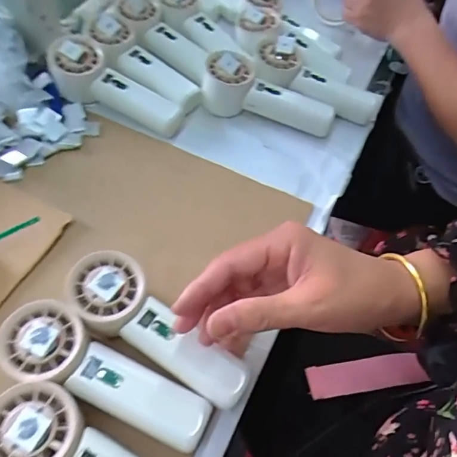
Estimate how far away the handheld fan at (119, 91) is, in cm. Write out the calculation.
Endpoints: (50, 44), (171, 137)
Actual size ≈ 17.4 cm
Size in pixels = √((171 − 50)² + (137 − 44)²) = 153 px
Focal length ≈ 430 px
Distance = focal length × actual size ÷ size in pixels = 430 × 17.4 ÷ 153 = 48.9 cm
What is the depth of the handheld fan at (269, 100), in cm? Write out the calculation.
Endpoints: (202, 82), (333, 110)
Actual size ≈ 15.7 cm
Size in pixels = √((333 − 202)² + (110 − 82)²) = 134 px
Distance = focal length × actual size ÷ size in pixels = 430 × 15.7 ÷ 134 = 50.4 cm
